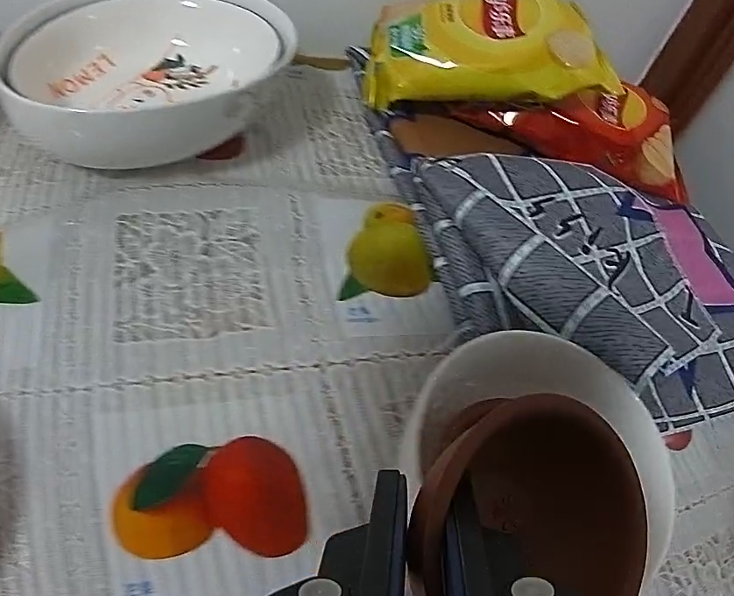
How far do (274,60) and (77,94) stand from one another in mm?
144

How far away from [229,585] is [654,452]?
0.190 meters

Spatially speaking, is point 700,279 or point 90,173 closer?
point 90,173

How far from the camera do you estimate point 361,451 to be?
0.236 metres

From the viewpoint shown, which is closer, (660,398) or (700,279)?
(660,398)

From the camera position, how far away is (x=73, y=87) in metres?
0.318

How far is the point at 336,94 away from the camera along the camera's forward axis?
1.346 ft

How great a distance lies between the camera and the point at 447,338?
0.288 metres

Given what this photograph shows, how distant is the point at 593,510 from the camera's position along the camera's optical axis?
0.121m

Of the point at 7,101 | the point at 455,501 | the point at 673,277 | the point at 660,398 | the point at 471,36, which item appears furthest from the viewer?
the point at 471,36

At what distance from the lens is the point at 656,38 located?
1.655 ft

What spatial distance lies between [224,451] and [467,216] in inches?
6.64

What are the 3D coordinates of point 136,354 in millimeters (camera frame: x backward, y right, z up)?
(-235, -108, -24)

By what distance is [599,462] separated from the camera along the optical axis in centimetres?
12.3

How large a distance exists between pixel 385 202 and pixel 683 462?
0.813 feet

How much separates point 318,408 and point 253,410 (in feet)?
0.099

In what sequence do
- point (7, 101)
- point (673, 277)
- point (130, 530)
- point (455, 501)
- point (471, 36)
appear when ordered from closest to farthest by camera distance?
point (455, 501) < point (130, 530) < point (7, 101) < point (673, 277) < point (471, 36)

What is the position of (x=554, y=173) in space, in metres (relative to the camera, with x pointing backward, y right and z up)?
(-0.333, 0.120, 0.084)

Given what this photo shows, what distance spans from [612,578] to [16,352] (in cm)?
25.6

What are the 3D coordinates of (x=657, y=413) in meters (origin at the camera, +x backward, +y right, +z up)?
(-0.271, 0.165, -0.064)

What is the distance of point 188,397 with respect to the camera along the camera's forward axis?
0.754 feet

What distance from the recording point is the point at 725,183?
1.638ft
